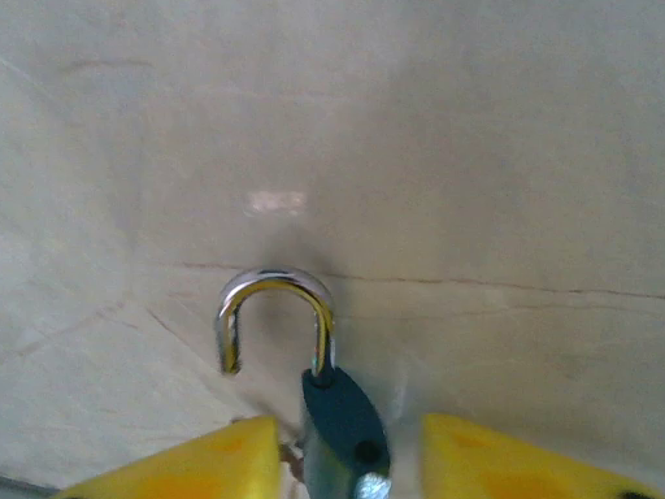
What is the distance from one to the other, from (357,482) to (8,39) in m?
0.094

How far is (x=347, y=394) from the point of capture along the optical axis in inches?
3.64

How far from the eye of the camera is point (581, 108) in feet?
0.205

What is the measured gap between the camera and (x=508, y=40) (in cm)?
6.1

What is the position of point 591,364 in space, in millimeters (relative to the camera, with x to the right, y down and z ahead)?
(42, 18, 81)

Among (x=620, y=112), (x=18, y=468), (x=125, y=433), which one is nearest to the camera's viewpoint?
(x=620, y=112)

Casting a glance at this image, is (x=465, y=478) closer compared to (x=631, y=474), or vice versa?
(x=465, y=478)

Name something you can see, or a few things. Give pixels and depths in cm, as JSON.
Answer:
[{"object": "padlock", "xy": [346, 463], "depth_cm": 8.3}]

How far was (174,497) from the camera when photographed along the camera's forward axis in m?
0.072

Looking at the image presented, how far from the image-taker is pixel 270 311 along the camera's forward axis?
3.88 inches

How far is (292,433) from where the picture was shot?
0.116 meters

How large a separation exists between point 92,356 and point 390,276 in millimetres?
84

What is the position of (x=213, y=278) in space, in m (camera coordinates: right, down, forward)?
(-0.023, 0.006, 0.099)

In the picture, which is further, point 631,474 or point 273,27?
point 631,474

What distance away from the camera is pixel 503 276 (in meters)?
0.078

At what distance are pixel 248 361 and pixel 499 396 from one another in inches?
2.00

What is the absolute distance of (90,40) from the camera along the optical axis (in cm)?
8.1

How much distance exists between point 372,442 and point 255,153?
0.168 feet
